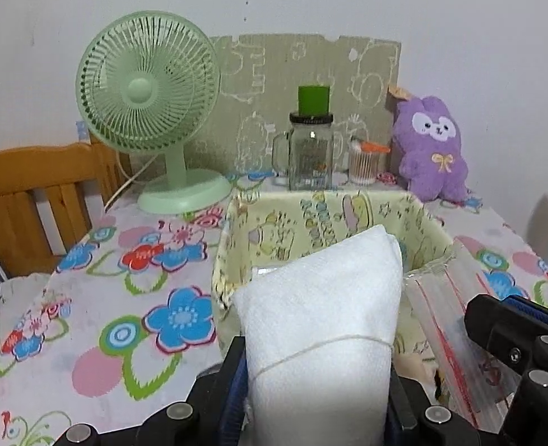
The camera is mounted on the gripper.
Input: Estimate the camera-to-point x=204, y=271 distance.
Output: 15.9 inches
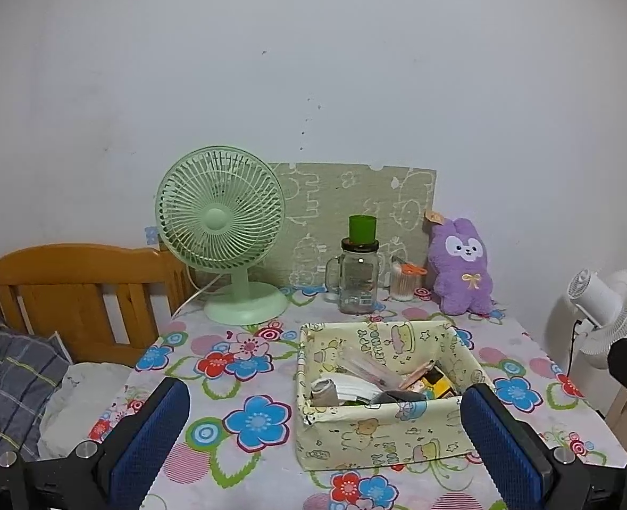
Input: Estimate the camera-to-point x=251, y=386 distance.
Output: 16.6 inches
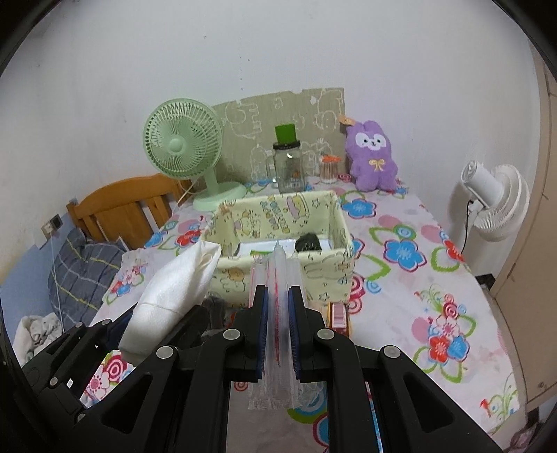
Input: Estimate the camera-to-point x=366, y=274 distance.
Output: 12.0 inches
